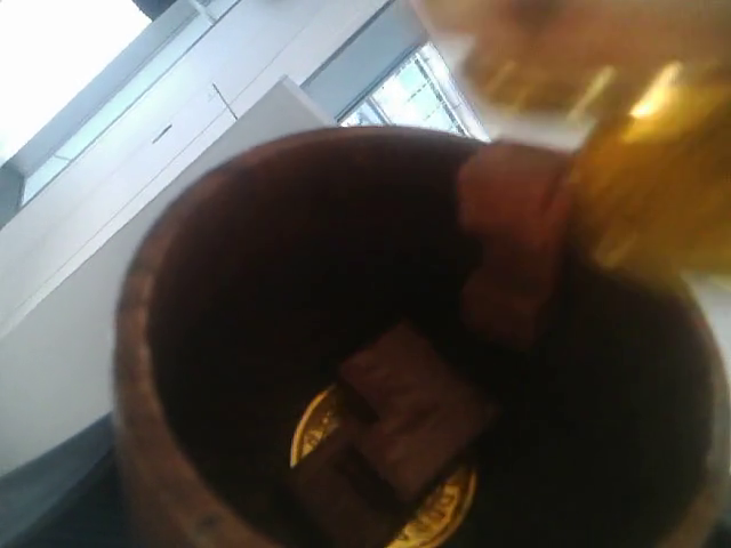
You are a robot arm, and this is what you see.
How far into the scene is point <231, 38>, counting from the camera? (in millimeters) 2753
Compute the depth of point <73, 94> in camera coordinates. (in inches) 115.7
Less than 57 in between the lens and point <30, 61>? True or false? False.
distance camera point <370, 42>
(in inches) 92.7
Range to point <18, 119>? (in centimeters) 287.7
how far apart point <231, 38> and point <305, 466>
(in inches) 116.0
